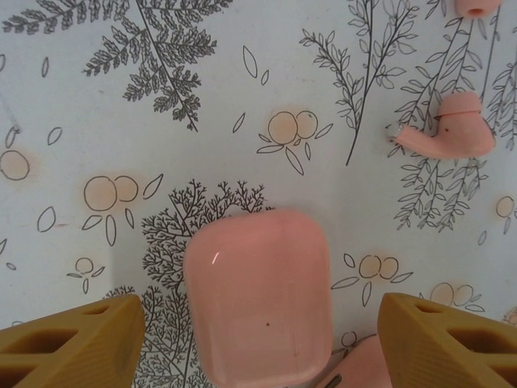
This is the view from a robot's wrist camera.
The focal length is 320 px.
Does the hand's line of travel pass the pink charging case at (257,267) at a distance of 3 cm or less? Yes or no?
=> yes
